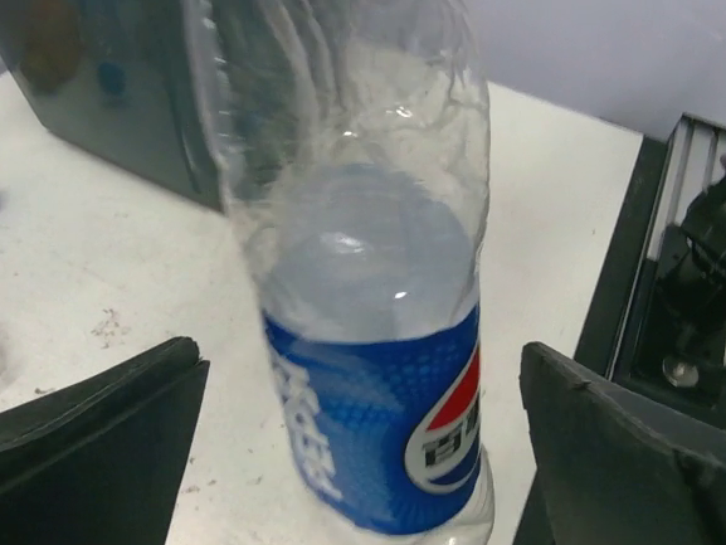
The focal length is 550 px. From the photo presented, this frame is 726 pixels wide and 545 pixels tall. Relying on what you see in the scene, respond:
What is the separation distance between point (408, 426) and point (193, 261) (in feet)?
1.355

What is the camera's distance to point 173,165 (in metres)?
0.492

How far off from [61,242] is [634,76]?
0.666 m

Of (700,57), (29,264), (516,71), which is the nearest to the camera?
(29,264)

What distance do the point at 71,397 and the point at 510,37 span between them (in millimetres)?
730

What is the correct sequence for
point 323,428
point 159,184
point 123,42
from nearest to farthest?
point 323,428
point 123,42
point 159,184

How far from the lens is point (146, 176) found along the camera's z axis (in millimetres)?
537

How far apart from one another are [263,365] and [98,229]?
215mm

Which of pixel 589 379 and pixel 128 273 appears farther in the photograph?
pixel 128 273

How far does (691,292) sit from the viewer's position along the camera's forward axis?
0.447m

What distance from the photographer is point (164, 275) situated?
48.2cm

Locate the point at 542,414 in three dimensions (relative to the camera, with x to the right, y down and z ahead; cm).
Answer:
(4.2, 3.4, 12.6)

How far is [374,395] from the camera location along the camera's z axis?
0.111 m

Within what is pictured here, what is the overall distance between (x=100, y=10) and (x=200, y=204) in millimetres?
190

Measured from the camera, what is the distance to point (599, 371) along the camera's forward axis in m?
0.449

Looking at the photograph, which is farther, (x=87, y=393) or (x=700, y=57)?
(x=700, y=57)

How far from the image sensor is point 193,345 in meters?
0.142

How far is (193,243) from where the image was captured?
0.506 m

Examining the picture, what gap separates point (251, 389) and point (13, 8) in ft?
1.181

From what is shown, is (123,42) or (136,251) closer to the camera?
(123,42)

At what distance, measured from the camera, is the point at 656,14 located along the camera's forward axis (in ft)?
2.003

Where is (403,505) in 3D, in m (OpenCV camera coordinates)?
(0.010, 0.057, 0.132)

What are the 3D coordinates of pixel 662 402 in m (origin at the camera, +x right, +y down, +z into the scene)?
(0.240, 0.104, 0.425)
